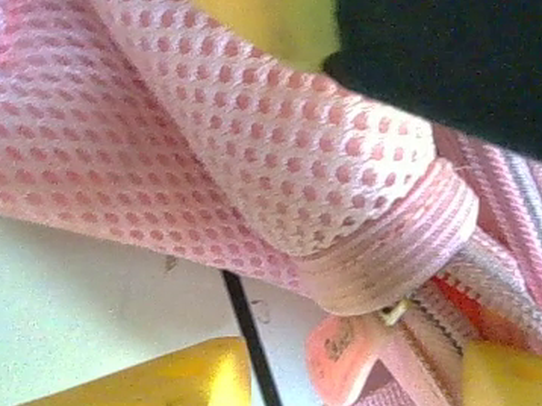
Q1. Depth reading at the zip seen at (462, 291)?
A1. Close to 0.088 meters.

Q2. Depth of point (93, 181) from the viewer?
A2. Looks like 0.101 meters.

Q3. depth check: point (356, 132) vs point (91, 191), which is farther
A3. Point (91, 191), I'd say.

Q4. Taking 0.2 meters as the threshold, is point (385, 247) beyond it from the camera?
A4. No

